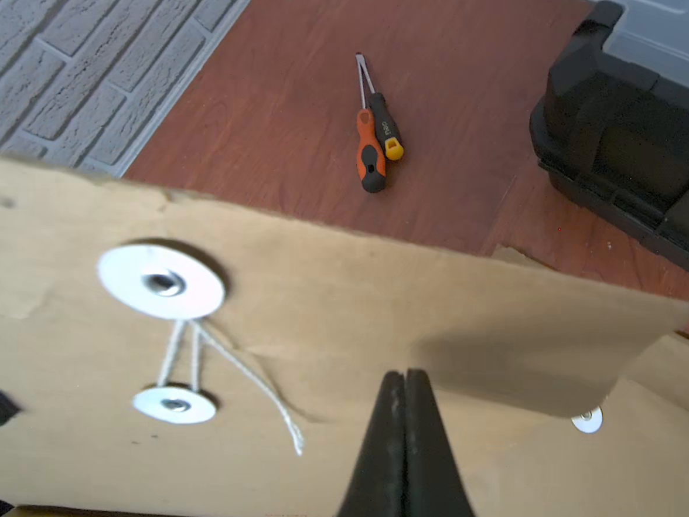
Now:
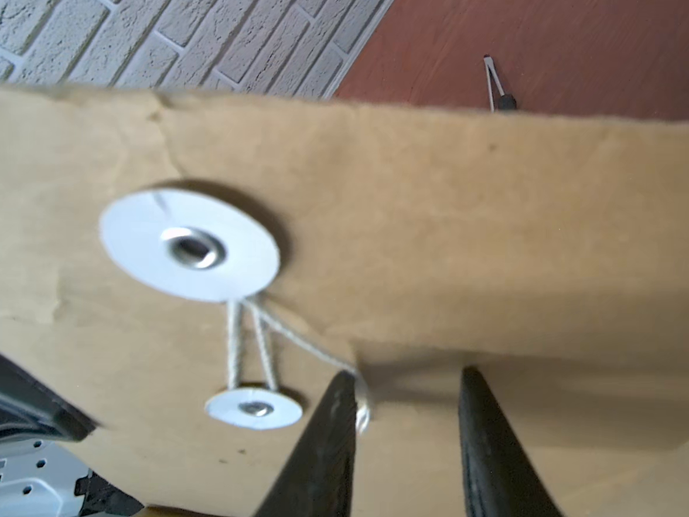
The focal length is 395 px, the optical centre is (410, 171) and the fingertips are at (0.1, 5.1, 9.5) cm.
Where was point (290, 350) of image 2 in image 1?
[216, 361]
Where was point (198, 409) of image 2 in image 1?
[124, 400]
